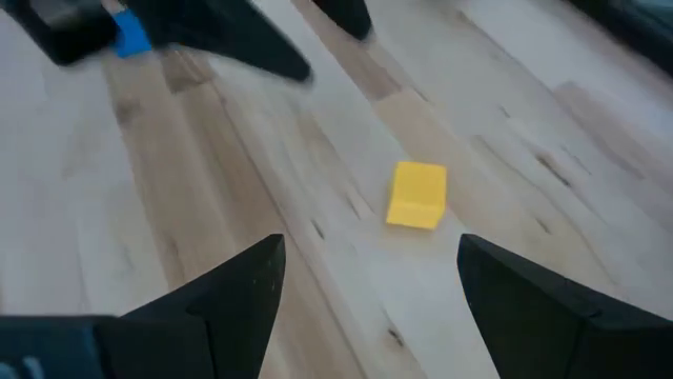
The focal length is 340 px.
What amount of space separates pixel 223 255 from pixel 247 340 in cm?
14.2

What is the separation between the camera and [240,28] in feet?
0.451

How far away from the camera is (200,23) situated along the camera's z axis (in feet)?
0.505

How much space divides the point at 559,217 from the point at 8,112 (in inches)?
16.10

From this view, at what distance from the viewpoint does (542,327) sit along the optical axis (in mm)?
69

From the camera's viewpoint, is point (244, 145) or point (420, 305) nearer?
point (420, 305)

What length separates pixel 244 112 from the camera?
261 millimetres

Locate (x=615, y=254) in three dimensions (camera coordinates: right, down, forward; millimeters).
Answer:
(165, 37, 204)

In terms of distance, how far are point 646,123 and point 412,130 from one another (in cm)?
17.2

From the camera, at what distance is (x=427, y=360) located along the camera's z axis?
0.589 ft

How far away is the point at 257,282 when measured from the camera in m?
0.079

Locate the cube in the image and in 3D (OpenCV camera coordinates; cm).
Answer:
(417, 195), at (4.3, 0.2, 19.3)

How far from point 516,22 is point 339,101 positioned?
183 millimetres

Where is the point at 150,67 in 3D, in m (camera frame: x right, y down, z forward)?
(-0.161, -0.105, 0.285)

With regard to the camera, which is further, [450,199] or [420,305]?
[450,199]

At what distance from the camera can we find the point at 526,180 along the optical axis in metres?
0.229

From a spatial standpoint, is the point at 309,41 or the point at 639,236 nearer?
the point at 639,236

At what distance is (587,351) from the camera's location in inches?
2.28
